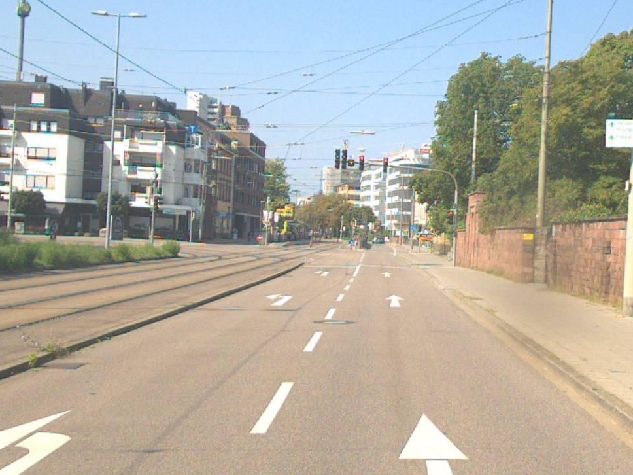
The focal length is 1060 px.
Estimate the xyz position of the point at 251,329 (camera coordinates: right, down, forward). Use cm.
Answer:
(-108, 146, 1787)

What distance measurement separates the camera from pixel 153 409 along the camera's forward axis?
932 cm

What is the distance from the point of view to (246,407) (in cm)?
947

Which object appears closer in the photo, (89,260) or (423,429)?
(423,429)

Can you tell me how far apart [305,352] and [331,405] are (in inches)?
175

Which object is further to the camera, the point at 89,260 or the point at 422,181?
the point at 422,181

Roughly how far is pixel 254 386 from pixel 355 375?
1.40 meters

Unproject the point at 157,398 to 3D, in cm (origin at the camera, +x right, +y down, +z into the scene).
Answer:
(-148, 143, 1003)

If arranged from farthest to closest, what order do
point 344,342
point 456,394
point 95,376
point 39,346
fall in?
1. point 344,342
2. point 39,346
3. point 95,376
4. point 456,394

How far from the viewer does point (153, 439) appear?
26.1 feet

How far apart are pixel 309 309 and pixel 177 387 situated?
12773 millimetres

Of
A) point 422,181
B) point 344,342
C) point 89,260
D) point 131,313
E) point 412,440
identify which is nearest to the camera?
point 412,440

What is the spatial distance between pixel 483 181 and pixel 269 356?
177ft

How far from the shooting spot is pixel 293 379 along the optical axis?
1144cm

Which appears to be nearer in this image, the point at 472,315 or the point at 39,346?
the point at 39,346

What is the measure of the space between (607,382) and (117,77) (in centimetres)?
3911

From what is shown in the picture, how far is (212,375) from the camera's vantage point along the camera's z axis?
465 inches

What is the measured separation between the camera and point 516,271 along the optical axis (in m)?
37.9

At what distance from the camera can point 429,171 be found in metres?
72.0

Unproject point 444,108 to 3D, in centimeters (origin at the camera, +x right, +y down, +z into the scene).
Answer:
(932, -895, 7636)

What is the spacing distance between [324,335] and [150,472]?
32.5 ft

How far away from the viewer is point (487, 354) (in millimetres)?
13877

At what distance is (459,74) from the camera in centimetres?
7375
